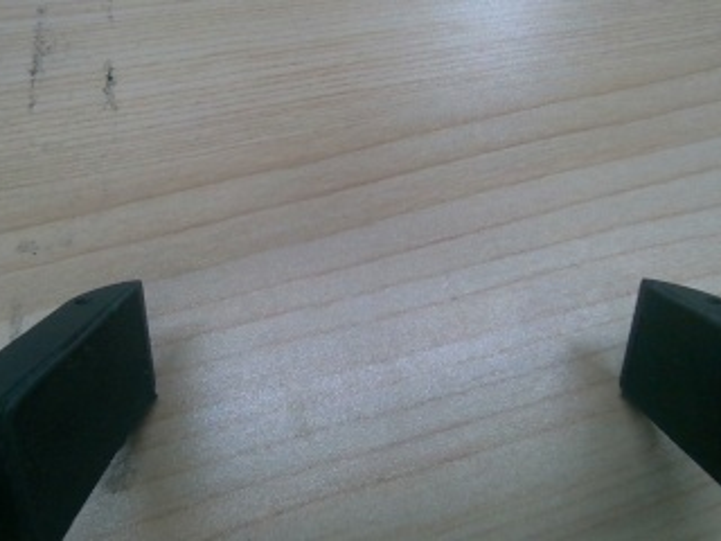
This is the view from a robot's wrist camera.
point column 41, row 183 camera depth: 5 inches.
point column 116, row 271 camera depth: 4 inches.
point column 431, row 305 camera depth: 4 inches.
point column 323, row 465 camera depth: 4 inches.
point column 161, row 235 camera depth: 4 inches.
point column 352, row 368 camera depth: 4 inches.
